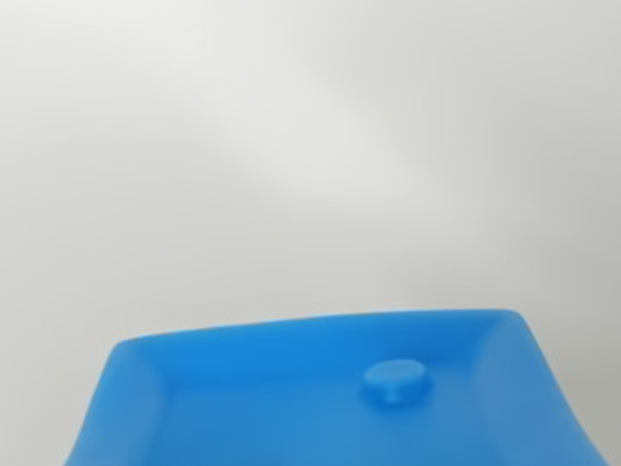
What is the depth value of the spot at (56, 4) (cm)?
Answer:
21.7 centimetres or so.
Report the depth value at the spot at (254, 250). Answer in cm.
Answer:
Depth: 23.0 centimetres.
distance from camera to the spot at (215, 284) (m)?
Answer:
0.232 metres or so.
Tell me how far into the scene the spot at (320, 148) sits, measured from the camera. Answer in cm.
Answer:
The spot at (320, 148) sits about 22.3 centimetres away.
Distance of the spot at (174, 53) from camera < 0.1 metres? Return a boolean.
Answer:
False
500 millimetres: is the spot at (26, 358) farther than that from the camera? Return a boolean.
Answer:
False
